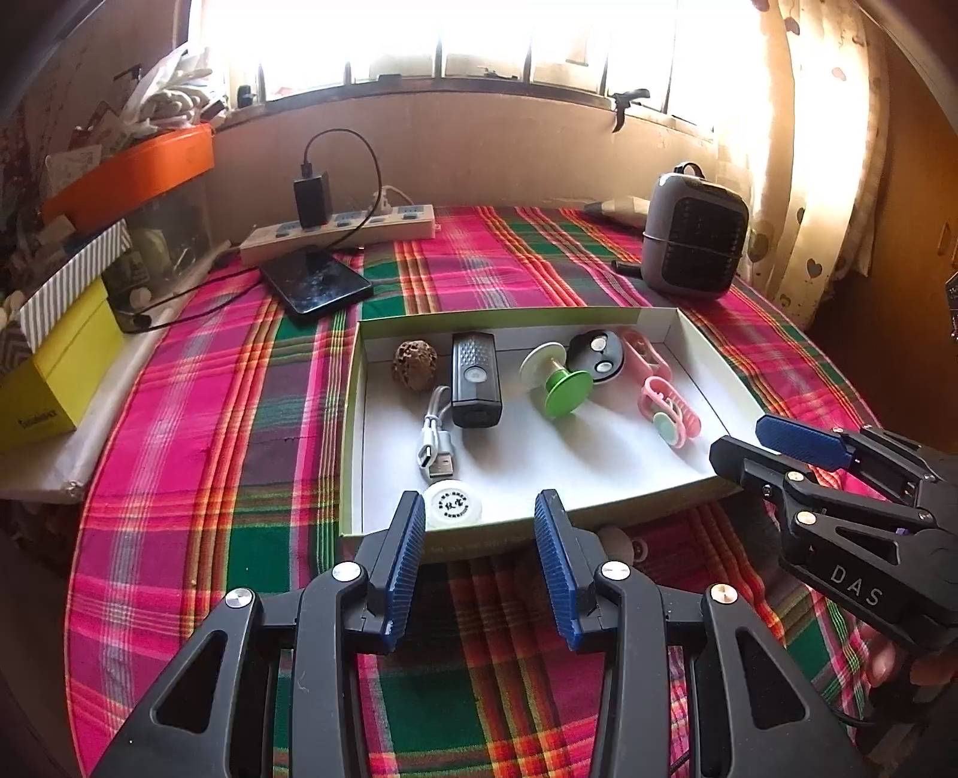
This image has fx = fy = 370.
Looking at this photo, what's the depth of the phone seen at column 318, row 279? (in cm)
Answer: Approximately 31.7 cm.
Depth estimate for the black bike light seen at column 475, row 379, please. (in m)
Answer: Approximately 0.204 m.
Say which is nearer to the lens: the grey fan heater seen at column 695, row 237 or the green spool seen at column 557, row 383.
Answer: The green spool.
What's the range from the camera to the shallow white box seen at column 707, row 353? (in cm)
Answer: Approximately 22.9 cm.
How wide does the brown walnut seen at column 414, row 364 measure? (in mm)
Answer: Approximately 26 mm.
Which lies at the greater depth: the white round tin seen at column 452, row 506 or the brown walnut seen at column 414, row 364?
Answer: The brown walnut.
